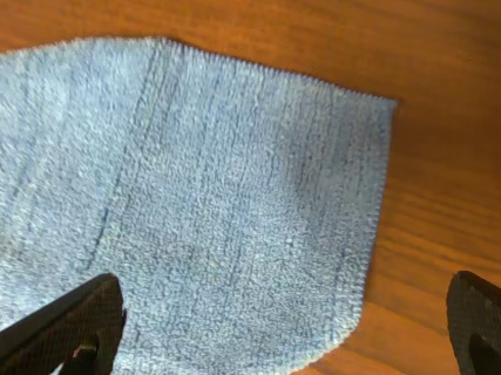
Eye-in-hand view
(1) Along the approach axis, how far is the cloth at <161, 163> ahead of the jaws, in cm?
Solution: 10.5
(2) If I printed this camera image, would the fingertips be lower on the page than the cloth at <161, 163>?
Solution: yes
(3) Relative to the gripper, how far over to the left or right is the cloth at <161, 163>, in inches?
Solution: left: 2.4
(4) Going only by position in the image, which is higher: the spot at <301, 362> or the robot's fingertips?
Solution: the robot's fingertips
